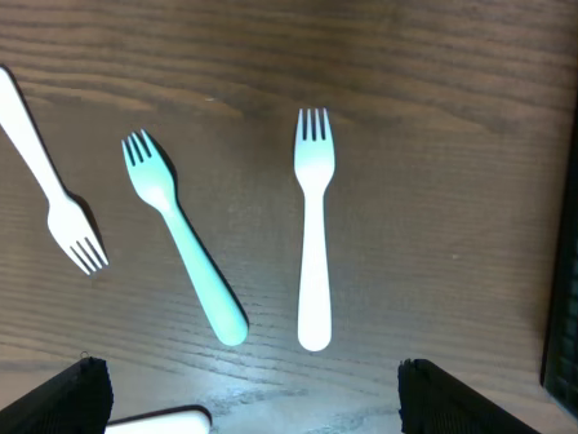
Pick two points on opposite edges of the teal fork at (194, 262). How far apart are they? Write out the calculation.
Physical size ≈ 15.8 cm
Edge pixels: (130, 136), (235, 343)
Size in the image = √((235 - 130)² + (343 - 136)²) = 232 px
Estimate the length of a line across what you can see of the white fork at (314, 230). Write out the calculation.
Physical size ≈ 16.0 cm
Edge pixels: (314, 109), (314, 350)
Size in the image = 350 - 109 = 241 px
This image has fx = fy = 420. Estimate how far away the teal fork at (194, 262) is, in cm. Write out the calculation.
Distance from the camera = focal length · physical size / size in the image = 420 · 15.8 / 232 = 28.6 cm
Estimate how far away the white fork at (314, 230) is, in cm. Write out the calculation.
Distance from the camera = focal length · physical size / size in the image = 420 · 16.0 / 241 = 27.9 cm
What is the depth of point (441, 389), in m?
0.08
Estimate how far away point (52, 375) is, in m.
0.30
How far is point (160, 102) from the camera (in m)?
0.29
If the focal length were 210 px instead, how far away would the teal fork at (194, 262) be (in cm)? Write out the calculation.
Distance from the camera = focal length · physical size / size in the image = 210 · 15.8 / 232 = 14.3 cm
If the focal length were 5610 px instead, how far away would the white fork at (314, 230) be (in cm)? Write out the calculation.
Distance from the camera = focal length · physical size / size in the image = 5610 · 16.0 / 241 = 372.4 cm
